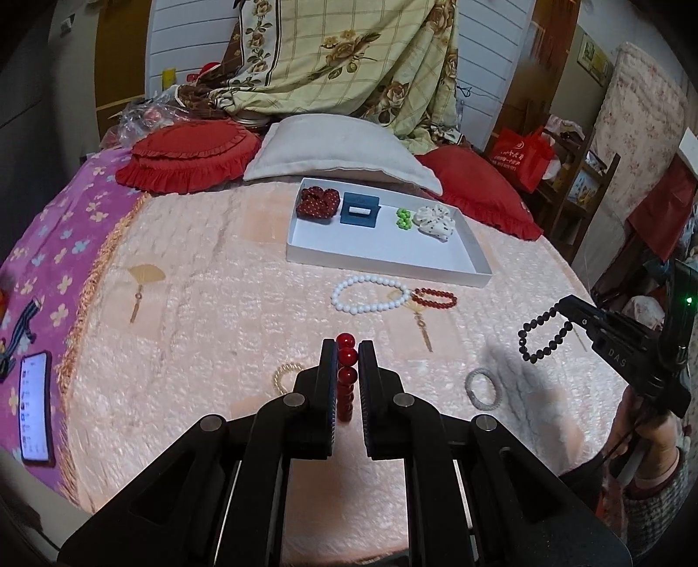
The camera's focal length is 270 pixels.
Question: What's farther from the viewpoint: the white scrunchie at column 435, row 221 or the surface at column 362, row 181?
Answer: Farther: the surface at column 362, row 181

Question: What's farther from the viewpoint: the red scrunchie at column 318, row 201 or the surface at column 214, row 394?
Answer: Farther: the red scrunchie at column 318, row 201

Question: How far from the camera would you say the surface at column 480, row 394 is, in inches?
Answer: Estimated at 11.3 in.

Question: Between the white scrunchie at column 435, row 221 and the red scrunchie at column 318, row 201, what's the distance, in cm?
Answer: That's roughly 22.6 cm.

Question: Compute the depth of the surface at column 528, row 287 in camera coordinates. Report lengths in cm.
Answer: It's about 46.2 cm away.

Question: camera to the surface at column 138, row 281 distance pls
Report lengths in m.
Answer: About 0.297 m from the camera.

